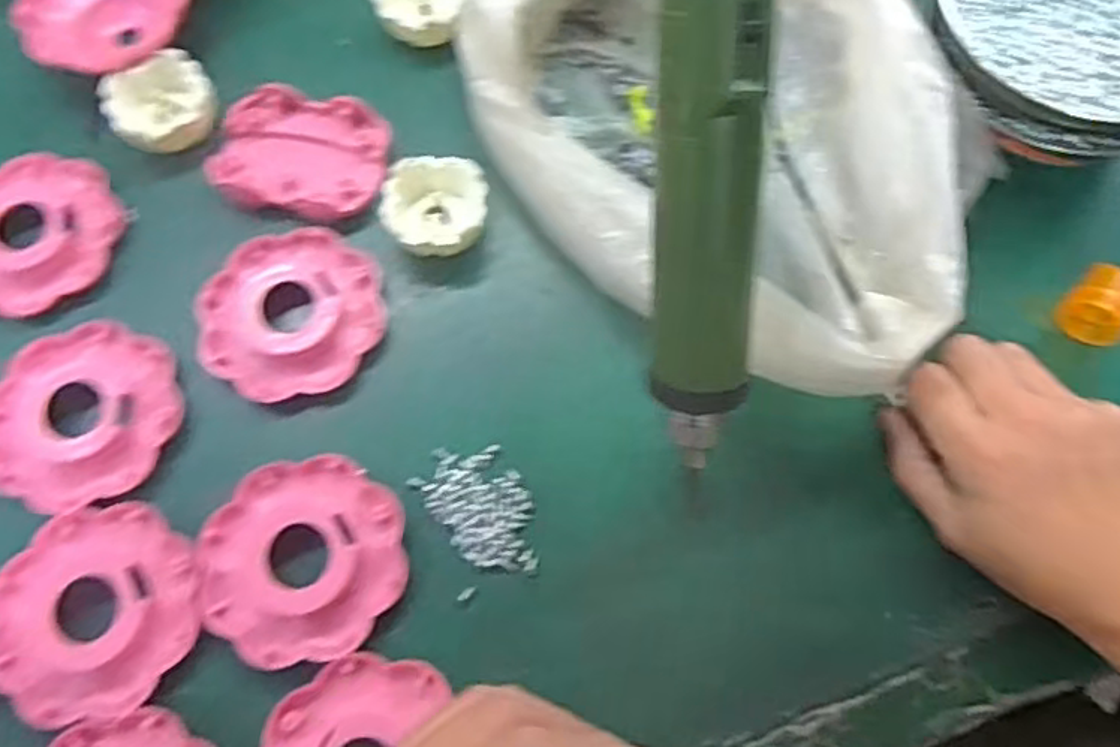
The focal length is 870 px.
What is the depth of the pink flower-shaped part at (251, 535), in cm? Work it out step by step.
Opposite edges: (319, 455), (318, 663)
Real size: about 9.2 cm
Apparent size = sqrt((319 - 318)^2 + (663 - 455)^2) = 208 px
Depth = focal length * real size / apparent size = 870 * 9.2 / 208 = 38.5 cm
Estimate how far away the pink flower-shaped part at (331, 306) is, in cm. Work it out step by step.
Opposite edges: (194, 315), (388, 315)
Real size: about 9.5 cm
Apparent size = 388 - 194 = 194 px
Depth = focal length * real size / apparent size = 870 * 9.5 / 194 = 42.6 cm
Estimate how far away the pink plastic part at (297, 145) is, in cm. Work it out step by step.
Opposite edges: (223, 132), (387, 170)
Real size: about 8.8 cm
Apparent size = sqrt((387 - 223)^2 + (170 - 132)^2) = 168 px
Depth = focal length * real size / apparent size = 870 * 8.8 / 168 = 45.6 cm
